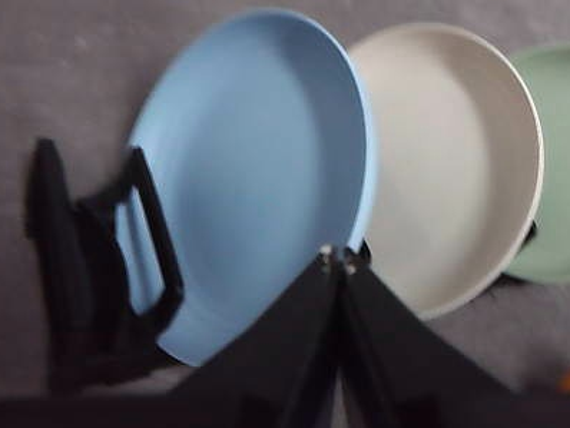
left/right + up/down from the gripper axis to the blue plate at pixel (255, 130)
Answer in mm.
left 50, then down 63
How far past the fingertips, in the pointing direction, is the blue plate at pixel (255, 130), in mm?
258
